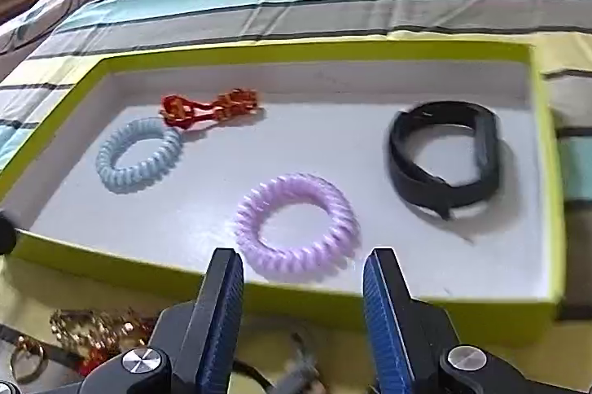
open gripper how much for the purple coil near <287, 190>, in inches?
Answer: 2.0 inches
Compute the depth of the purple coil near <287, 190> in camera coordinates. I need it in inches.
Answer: 9.3 inches
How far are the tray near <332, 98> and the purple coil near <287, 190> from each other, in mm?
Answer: 76 millimetres
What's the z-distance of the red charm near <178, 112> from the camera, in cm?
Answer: 28.5 centimetres
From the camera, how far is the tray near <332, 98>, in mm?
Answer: 289 millimetres
